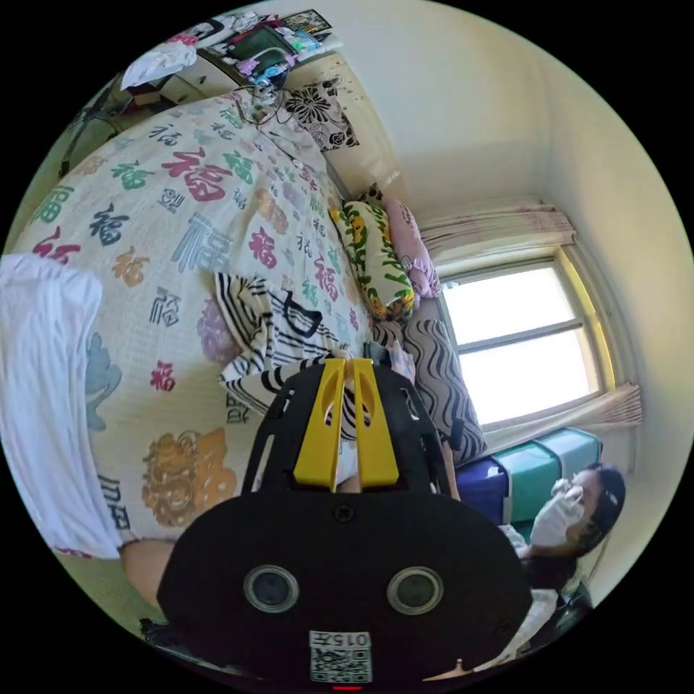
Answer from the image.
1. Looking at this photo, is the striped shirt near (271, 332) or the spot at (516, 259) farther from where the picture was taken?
the spot at (516, 259)
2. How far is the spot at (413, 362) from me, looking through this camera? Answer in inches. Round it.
45 in
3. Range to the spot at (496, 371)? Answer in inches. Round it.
54 in
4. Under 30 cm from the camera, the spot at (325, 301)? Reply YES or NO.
NO
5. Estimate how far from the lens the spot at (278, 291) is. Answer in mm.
494 mm
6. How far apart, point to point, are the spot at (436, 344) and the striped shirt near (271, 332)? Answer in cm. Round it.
110 cm
